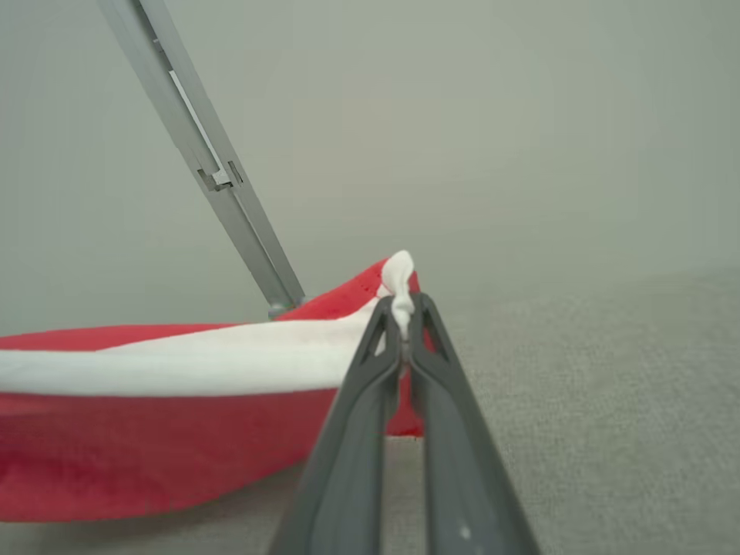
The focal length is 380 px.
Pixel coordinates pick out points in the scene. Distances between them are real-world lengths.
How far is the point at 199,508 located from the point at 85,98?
0.569 metres

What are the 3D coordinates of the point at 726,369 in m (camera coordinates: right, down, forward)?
(0.222, 0.057, 0.219)

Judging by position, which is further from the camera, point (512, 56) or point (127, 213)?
point (127, 213)

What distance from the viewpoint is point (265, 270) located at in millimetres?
676

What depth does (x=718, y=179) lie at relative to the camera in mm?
548

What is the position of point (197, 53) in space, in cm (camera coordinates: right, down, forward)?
(-22.4, -29.2, 49.9)

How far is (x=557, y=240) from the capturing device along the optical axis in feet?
2.026

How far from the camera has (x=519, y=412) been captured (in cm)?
23.6

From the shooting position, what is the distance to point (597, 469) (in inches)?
7.66

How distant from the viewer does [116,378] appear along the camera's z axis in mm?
142

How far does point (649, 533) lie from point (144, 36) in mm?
683

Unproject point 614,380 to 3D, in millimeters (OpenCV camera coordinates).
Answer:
(158, 66, 235)

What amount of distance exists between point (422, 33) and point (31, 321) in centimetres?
86.5

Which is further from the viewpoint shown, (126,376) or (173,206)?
(173,206)

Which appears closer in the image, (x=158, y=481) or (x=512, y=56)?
(x=158, y=481)

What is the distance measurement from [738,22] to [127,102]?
0.824m

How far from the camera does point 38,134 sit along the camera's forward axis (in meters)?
0.563

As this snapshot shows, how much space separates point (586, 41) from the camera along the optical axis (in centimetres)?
46.6

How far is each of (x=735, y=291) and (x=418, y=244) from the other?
1.365ft

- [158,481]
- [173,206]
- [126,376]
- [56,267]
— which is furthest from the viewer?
[56,267]

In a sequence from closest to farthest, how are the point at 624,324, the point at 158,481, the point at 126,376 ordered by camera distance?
the point at 126,376, the point at 158,481, the point at 624,324

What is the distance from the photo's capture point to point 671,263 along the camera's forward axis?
0.625 metres

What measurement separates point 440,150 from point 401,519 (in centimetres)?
47.8
